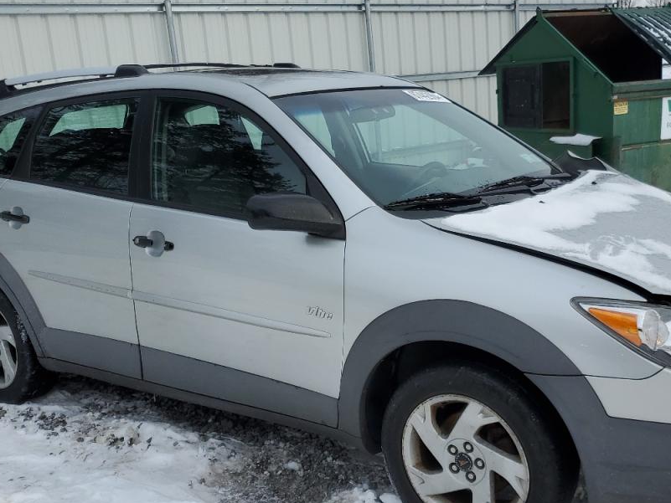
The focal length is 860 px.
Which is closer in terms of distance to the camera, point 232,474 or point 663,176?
point 232,474

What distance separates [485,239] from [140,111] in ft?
5.98

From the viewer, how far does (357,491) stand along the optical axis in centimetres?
349

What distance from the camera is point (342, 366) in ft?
10.4

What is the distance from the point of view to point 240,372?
139 inches

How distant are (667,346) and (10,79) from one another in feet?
12.7

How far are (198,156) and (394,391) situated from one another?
133cm

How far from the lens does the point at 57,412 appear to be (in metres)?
4.56

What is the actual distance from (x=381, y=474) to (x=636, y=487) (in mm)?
1315

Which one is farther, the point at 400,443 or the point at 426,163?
the point at 426,163

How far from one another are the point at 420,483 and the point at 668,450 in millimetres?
896

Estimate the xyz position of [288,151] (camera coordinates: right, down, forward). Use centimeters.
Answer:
(-18, -39, 341)

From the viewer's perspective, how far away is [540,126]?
888 centimetres

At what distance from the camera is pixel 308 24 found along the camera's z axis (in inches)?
439

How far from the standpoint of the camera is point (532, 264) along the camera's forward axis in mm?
2766

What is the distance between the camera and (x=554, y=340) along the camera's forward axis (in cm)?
263

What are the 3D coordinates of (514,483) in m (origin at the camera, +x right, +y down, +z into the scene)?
(0.60, 0.77, 2.79)

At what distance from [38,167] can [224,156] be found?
1.24 m

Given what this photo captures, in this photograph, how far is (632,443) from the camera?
2554 mm

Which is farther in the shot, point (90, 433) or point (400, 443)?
point (90, 433)

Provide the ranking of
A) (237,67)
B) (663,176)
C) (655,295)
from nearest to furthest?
(655,295) → (237,67) → (663,176)

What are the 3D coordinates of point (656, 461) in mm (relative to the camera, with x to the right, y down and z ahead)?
(983, 643, 2543)

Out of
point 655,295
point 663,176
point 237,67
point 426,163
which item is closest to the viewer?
point 655,295
